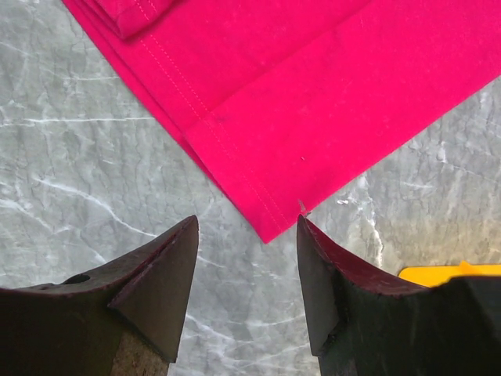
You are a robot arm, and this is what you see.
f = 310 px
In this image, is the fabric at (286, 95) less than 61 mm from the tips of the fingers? no
